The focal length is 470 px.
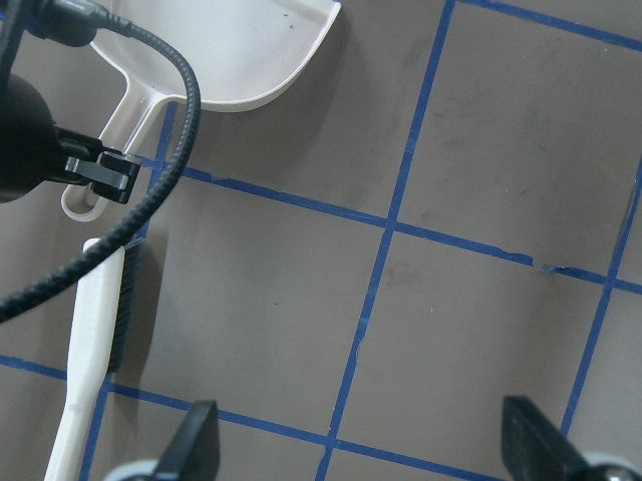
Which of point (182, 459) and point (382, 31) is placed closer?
point (182, 459)

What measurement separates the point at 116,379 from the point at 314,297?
226 mm

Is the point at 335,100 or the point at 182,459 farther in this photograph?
the point at 335,100

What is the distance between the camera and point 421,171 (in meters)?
0.481

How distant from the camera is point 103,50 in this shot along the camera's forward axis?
424 millimetres

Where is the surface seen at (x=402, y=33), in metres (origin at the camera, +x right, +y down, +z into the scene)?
(0.082, -0.212, 0.472)

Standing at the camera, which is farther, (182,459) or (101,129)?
(101,129)

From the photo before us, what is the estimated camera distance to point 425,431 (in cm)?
49.7

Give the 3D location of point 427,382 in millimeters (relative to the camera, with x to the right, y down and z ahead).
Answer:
(112, 149, 494)

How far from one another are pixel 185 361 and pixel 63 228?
18.6 centimetres

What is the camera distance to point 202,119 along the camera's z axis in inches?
18.75

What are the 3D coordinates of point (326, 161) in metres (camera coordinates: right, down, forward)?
(0.004, -0.083, 0.480)

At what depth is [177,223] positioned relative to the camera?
0.482 meters

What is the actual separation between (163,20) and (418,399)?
1.546 feet

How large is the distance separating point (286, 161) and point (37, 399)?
364 mm

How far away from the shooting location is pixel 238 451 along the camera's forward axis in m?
0.497

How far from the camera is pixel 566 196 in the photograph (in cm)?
48.4

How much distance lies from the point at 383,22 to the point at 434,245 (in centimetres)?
23.3

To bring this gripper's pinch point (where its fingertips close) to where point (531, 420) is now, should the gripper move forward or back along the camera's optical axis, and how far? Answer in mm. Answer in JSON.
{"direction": "back", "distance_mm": 33}

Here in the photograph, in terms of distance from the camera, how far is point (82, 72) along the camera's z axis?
47.2 cm

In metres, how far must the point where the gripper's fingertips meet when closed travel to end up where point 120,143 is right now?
0.334

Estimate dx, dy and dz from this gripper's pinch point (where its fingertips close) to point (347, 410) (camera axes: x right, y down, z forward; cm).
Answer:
(1.5, 12.1, 33.5)

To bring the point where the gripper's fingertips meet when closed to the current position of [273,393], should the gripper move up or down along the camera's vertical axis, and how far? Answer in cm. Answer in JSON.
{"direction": "down", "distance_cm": 10.3}

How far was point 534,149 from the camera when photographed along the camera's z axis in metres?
0.481

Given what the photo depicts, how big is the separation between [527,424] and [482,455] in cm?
42.7
